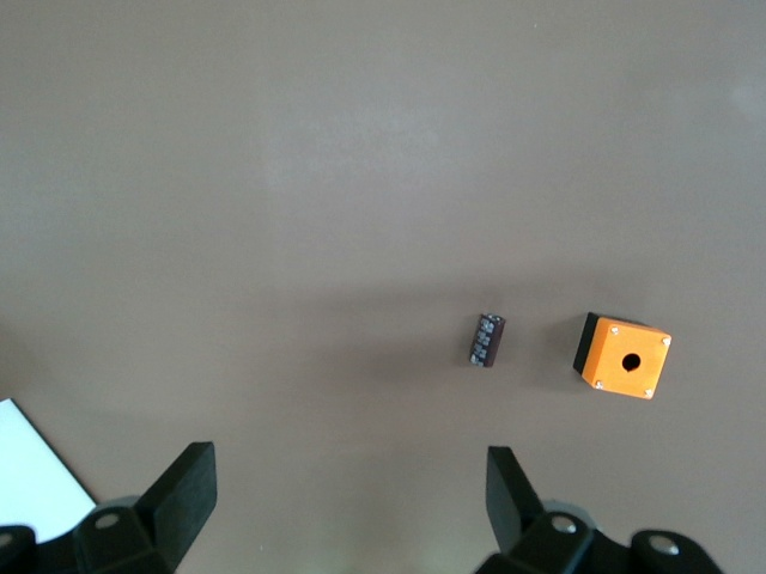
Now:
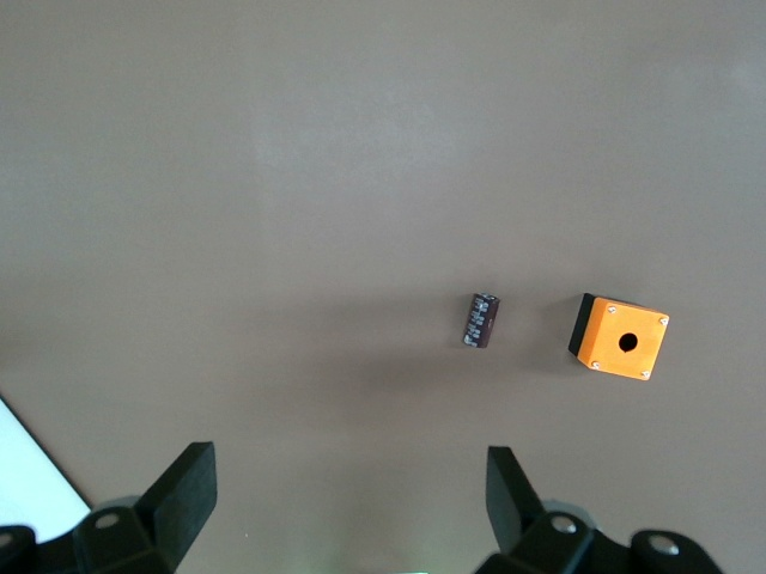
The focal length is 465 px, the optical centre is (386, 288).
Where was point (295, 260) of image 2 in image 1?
[305, 281]
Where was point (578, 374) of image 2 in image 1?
[583, 392]
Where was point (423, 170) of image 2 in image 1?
[429, 194]
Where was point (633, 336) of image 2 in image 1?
[636, 356]
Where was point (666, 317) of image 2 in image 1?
[668, 337]
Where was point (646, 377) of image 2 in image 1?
[650, 396]
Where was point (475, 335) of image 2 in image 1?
[482, 355]
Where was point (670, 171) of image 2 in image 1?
[672, 193]
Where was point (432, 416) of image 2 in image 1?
[439, 432]
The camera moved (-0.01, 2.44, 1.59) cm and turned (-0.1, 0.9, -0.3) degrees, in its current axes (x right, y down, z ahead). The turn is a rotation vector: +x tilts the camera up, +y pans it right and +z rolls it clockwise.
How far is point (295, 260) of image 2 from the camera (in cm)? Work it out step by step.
Match in image 1: (305, 281)
Lens distortion: small
Without the rotation = (305, 281) rotated by (0.1, -0.9, 0.3) degrees = (297, 280)
Disparity in y = 280 - 260 = 20 px
Pixels from centre = 280 - 288 = -8 px
Depth = (focal length × move down - pixels from centre × move ahead) / disparity = (465 × 2.44 - (-8) × 1.59) / 20 = (1134.6 - (-12.72)) / 20 = 1147.32 / 20 = 57.4 cm
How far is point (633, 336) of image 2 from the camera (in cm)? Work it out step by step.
Match in image 1: (636, 356)
Lens distortion: small
Without the rotation = (636, 356) rotated by (0.1, -0.9, 0.3) degrees = (626, 356)
Disparity in y = 356 - 336 = 20 px
Pixels from centre = 356 - 288 = 68 px
Depth = (focal length × move down - pixels from centre × move ahead) / disparity = (465 × 2.44 - 68 × 1.59) / 20 = (1134.6 - 108.12) / 20 = 1026.48 / 20 = 51.3 cm
